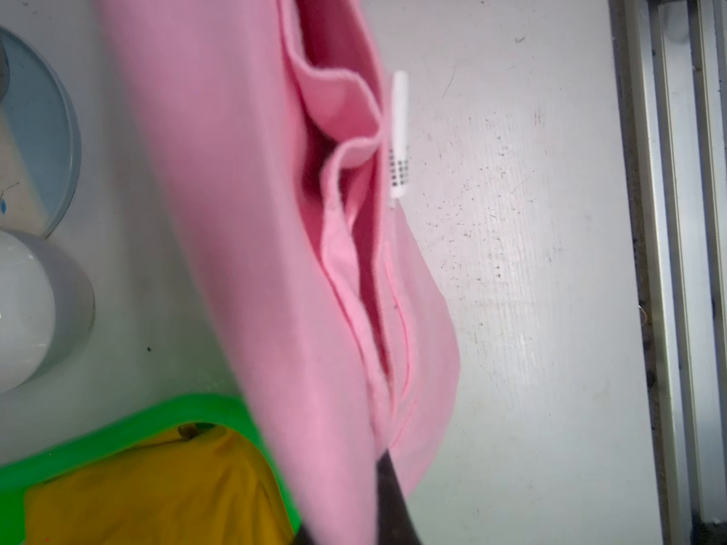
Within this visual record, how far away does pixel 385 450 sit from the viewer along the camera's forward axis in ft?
0.271

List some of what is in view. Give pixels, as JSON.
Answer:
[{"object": "pink cloth", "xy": [234, 189]}]

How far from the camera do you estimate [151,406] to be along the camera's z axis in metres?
0.280

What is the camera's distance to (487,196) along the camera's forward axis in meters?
0.263

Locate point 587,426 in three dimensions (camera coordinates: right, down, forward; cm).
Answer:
(19.5, 12.6, 27.1)

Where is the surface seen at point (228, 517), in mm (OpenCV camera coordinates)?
(-113, 192, 257)

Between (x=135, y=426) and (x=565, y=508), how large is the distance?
0.384 m

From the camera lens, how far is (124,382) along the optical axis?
0.281 meters

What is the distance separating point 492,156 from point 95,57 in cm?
36.4

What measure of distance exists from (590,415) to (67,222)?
49.6 centimetres

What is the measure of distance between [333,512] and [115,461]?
0.983ft

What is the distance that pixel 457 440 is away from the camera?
275 mm

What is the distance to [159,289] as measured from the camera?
275 mm

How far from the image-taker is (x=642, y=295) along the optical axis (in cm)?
26.6

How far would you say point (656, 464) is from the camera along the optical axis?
10.78 inches
